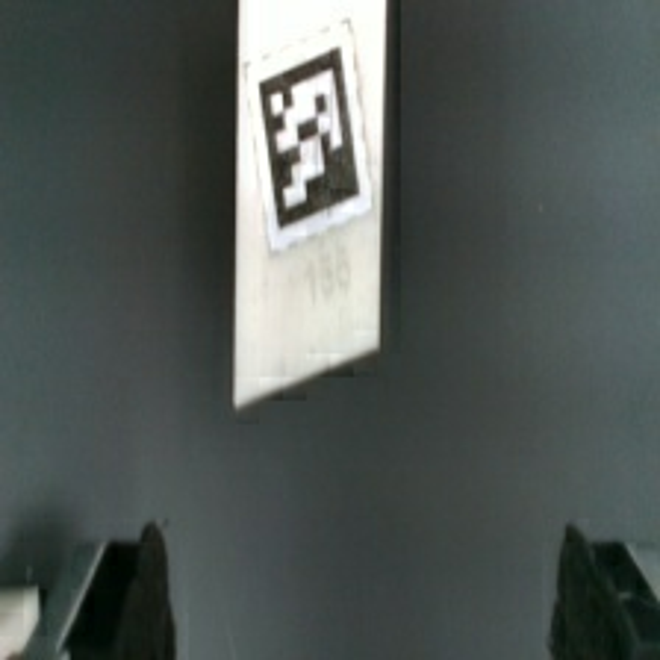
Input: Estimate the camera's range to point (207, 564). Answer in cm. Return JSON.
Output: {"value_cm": 14.6}
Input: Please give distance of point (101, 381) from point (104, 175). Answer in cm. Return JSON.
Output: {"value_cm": 3.6}
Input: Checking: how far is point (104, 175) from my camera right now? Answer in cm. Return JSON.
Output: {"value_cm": 14.6}
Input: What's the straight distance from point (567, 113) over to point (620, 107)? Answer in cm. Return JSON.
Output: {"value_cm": 1.6}
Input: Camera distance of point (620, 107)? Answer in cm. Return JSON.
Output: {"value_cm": 14.2}
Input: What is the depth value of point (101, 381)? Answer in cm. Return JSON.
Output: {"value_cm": 14.6}
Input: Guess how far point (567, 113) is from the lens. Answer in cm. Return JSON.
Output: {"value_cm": 14.3}
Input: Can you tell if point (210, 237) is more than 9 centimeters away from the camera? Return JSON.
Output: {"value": true}
